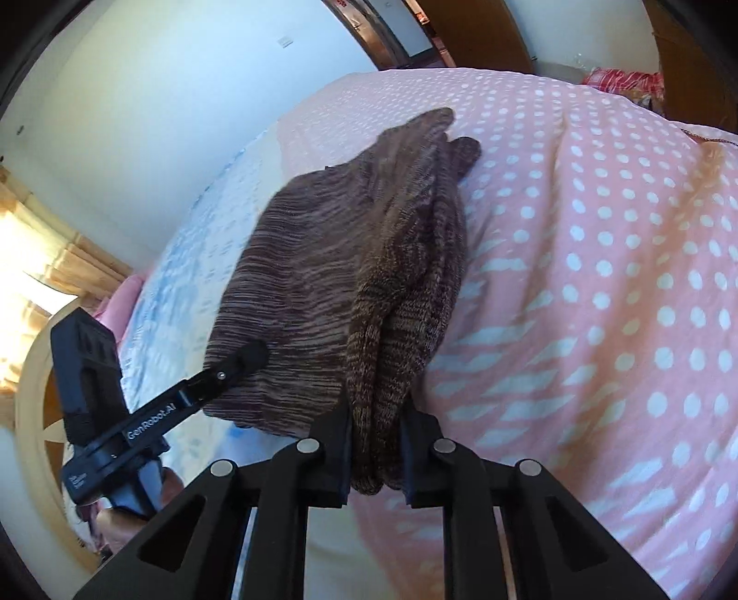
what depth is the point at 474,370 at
14.6 cm
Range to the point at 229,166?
112.3 cm
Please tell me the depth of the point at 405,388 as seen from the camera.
10.3 cm
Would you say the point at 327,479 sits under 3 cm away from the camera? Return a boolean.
false
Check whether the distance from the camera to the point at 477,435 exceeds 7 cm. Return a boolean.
true
